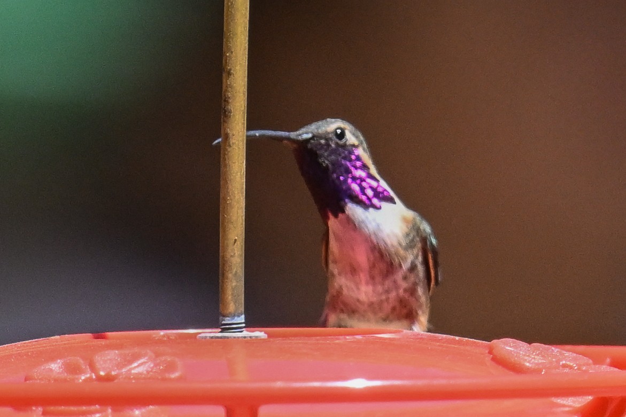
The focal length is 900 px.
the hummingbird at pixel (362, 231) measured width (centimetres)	2.0
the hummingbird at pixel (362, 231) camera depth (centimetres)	18.6
